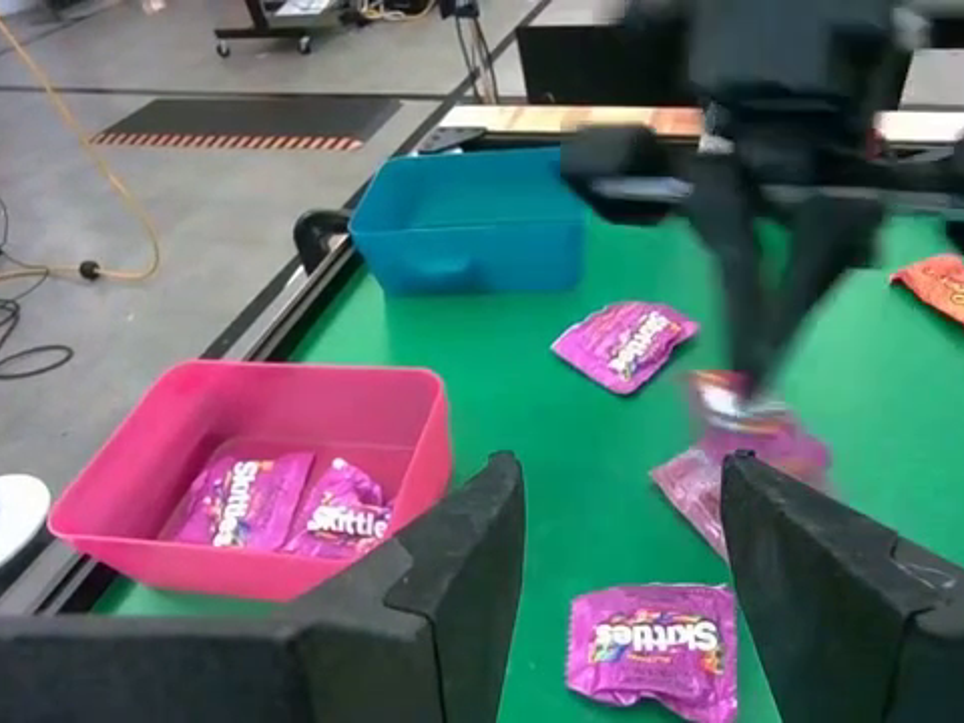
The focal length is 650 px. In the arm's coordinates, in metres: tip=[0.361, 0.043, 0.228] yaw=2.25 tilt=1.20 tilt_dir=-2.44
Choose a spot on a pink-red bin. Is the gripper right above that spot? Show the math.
Pink-red bin: at (139, 543)
Going straight down, the gripper lands: below the picture
Gap right in the picture: about -0.227 m
Gap up in the picture: about 0.106 m
Picture right, in the arm's axes = (cos(yaw), sin(yaw)) = (cos(2.25), sin(2.25)) = (-0.628, 0.778)
Picture up, in the arm's axes = (-sin(yaw), cos(yaw)) = (-0.778, -0.628)
Move = gap right * picture right + gap up * picture up = -0.227 * (-0.628, 0.778) + 0.106 * (-0.778, -0.628) = (0.060, -0.243) m
Target = tip + move = (0.361, 0.043) + (0.060, -0.243) = (0.421, -0.200) m
Length of the move = sqrt(0.060^2 + (-0.243)^2) = 0.250 m
Lined up (within 0.02 m)? 0.250 >= 0.02, so no
